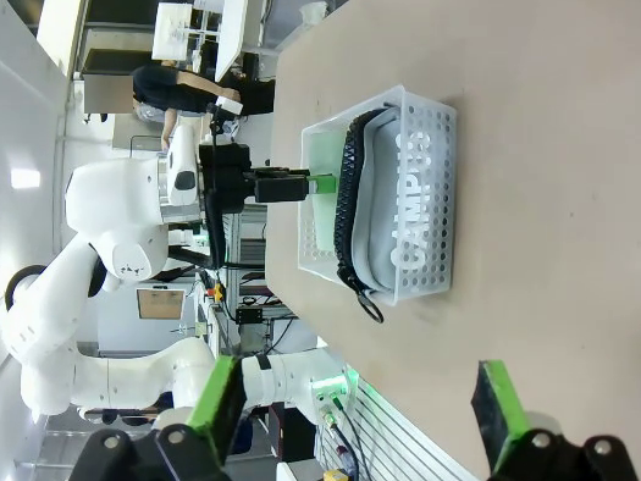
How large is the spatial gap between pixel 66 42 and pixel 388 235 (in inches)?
247.26

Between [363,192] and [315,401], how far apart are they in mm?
646

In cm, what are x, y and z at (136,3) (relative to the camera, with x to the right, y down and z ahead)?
(-264.4, -334.9, 527.5)

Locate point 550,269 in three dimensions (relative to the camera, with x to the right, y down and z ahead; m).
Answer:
(0.185, 0.024, 0.324)

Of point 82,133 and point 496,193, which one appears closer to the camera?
point 496,193

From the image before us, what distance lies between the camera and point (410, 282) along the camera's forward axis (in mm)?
424

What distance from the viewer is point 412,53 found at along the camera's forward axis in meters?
0.504

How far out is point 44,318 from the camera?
56.3 cm

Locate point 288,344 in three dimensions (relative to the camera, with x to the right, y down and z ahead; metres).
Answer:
(-0.187, 0.612, 2.540)

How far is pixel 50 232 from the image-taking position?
4.566 m

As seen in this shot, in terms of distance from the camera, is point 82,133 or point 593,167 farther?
point 82,133

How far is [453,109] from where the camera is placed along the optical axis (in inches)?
16.48

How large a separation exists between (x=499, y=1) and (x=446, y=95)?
0.121 m

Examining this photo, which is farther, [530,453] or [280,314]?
[280,314]

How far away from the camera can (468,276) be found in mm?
422

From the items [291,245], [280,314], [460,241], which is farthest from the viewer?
[280,314]

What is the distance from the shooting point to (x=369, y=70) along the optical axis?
609mm

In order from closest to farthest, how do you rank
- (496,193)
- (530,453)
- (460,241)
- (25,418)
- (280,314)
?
1. (530,453)
2. (496,193)
3. (460,241)
4. (280,314)
5. (25,418)

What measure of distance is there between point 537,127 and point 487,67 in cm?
9.2

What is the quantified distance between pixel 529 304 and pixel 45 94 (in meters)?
5.340

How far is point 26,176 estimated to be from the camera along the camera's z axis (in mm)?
3695

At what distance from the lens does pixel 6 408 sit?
2866mm

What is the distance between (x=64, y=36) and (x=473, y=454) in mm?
6492
